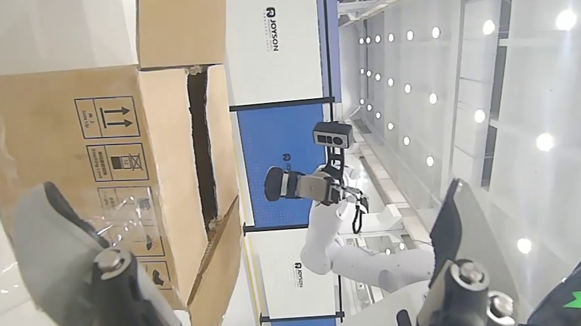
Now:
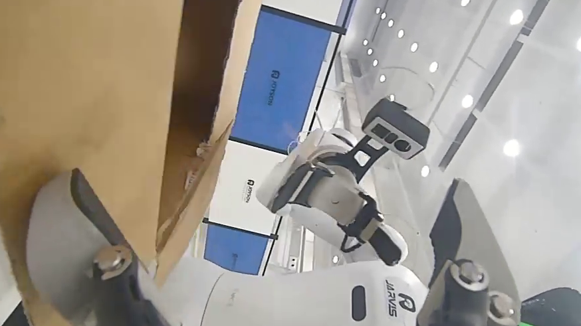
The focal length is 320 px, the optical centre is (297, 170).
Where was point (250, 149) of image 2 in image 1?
[284, 233]
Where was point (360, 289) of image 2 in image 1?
[404, 312]
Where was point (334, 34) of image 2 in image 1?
[325, 104]
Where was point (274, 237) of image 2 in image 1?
[340, 315]
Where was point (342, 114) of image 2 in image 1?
[366, 172]
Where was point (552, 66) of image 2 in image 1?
[543, 54]
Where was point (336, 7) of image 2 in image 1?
[319, 83]
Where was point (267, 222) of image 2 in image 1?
[329, 300]
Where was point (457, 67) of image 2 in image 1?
[455, 90]
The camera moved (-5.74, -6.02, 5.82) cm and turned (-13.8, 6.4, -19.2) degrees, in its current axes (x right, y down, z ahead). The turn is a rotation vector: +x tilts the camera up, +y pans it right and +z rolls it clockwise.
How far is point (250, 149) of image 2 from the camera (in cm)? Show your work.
Match in image 1: (284, 233)
Lens distortion: small
Corrected for the turn = (284, 233) rotated by (13.8, -6.4, 19.2) degrees = (242, 143)
Shift in x = 242 - 250 = -8 px, too small to triangulate
Depth ≈ 371.5 cm
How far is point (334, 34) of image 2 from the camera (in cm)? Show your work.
Match in image 1: (325, 104)
Lens distortion: small
Corrected for the turn = (325, 104) rotated by (13.8, -6.4, 19.2) degrees = (326, 28)
Shift in x = 326 - 334 = -8 px, too small to triangulate
Depth ≈ 286.0 cm
